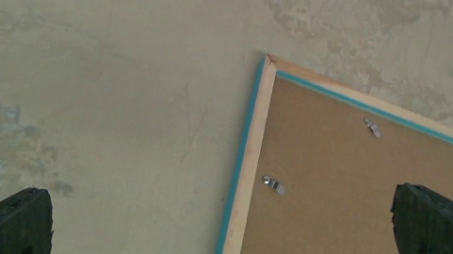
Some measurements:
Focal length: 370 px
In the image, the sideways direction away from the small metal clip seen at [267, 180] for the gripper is left.
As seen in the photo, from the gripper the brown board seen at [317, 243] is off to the right.
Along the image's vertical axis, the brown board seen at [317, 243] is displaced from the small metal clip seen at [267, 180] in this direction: down.
